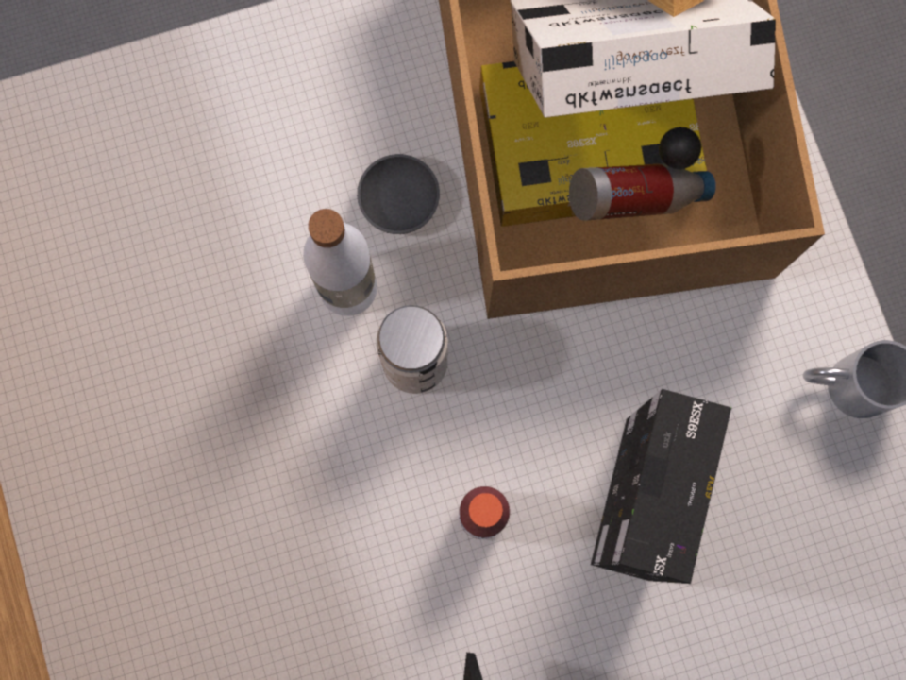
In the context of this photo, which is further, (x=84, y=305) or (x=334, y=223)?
(x=84, y=305)

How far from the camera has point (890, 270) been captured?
210.5 centimetres

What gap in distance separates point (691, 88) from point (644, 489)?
360 mm

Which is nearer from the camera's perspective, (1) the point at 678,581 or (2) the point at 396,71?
(1) the point at 678,581

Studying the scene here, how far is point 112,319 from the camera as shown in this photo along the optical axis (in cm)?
125.0

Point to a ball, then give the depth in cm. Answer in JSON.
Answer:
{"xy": [679, 147], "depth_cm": 113.4}

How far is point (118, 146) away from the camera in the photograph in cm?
128.4

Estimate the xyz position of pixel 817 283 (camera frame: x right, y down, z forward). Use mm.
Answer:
(376, -58, 1259)

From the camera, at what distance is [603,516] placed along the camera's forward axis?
3.950 ft

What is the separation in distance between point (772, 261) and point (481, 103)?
1.138 ft

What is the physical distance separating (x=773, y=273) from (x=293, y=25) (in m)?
0.568

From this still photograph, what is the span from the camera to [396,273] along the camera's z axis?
126.0 centimetres

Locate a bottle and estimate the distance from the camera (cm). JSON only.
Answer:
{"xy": [636, 191], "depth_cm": 113.3}

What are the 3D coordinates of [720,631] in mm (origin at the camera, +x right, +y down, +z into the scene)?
(262, 285, 1195)

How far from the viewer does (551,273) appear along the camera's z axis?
3.571ft

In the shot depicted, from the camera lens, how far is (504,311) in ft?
4.014

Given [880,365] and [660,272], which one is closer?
[660,272]

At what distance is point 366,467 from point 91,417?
0.282 meters

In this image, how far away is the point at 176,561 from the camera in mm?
1206
